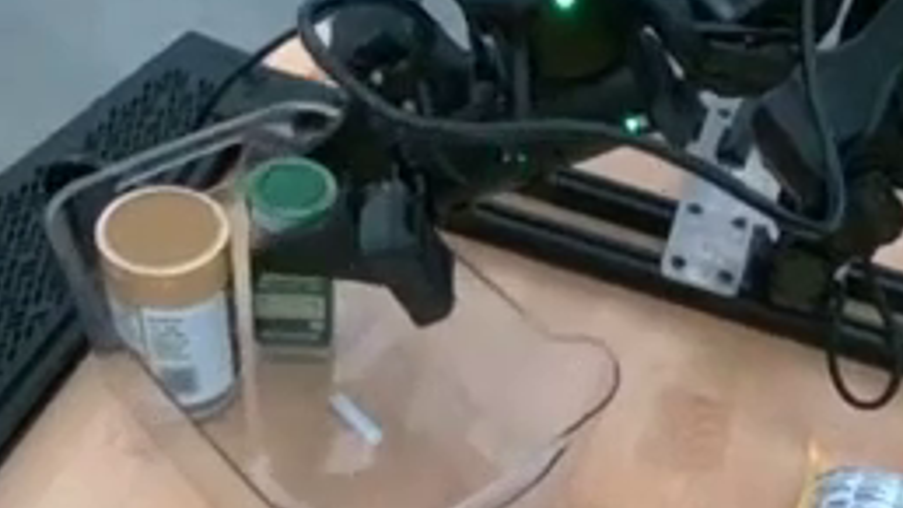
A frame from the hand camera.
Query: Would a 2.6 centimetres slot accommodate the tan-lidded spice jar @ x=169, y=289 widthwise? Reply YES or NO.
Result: NO.
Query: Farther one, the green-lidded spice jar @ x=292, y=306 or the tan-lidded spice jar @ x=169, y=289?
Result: green-lidded spice jar
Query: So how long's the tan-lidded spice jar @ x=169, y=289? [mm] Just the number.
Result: 102
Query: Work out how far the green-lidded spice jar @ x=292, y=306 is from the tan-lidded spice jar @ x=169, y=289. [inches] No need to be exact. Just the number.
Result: 4
